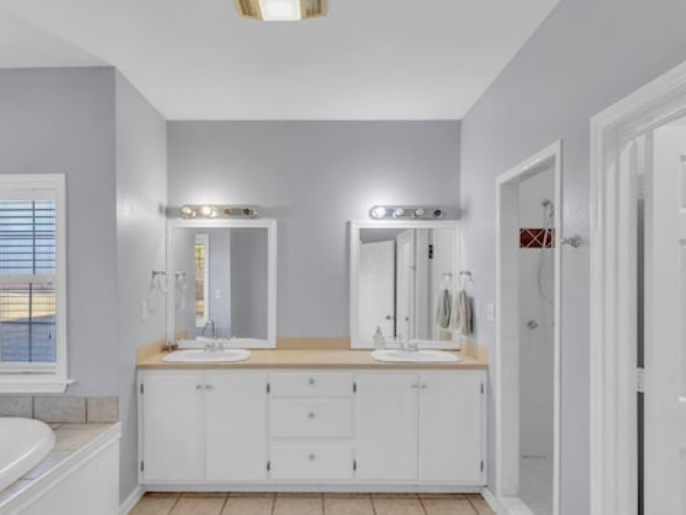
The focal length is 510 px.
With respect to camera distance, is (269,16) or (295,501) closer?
(269,16)

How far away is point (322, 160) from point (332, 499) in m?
2.36

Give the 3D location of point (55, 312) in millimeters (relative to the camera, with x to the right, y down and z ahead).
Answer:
(-1637, 315, 2778)

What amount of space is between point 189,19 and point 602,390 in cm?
231

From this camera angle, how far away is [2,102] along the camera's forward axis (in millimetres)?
2769

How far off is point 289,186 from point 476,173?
1336 millimetres

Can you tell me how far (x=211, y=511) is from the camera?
2.95 meters

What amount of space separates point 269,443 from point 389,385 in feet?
2.79

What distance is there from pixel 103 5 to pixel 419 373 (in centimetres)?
260

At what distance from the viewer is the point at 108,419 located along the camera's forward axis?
2742 mm

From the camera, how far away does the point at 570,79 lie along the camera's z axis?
214 centimetres

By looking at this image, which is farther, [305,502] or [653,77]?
[305,502]

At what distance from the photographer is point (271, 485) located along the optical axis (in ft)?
10.5

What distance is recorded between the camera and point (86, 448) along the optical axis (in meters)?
2.38

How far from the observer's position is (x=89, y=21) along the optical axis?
7.60 ft

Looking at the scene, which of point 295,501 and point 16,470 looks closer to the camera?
point 16,470

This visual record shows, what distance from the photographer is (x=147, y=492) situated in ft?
10.4

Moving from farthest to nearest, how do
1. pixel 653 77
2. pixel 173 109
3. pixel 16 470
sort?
pixel 173 109
pixel 16 470
pixel 653 77

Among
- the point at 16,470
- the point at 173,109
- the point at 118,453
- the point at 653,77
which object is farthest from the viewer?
the point at 173,109

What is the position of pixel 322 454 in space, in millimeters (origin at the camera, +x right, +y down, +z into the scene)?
(-132, 1260, 3177)

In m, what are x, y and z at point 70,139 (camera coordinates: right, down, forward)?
(-1.53, -0.66, 2.77)

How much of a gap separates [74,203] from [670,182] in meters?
2.78

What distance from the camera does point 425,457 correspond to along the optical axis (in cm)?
320
